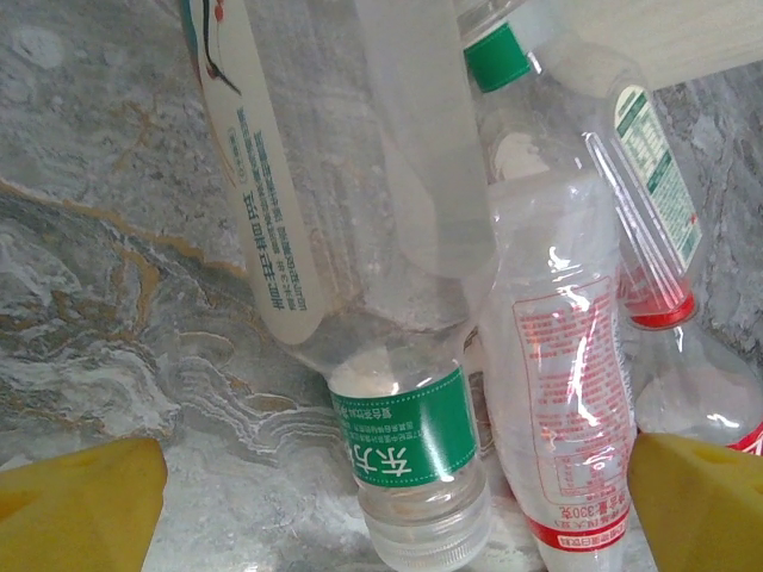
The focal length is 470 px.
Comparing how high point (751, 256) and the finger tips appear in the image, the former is higher.
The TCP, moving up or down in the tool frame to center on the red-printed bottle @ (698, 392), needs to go 0.081 metres down.
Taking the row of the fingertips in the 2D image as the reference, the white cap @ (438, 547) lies below it.
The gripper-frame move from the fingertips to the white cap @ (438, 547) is 0.013 metres to the right, 0.052 metres down and 0.018 metres forward.
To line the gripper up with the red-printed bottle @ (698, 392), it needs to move 0.158 metres to the right.
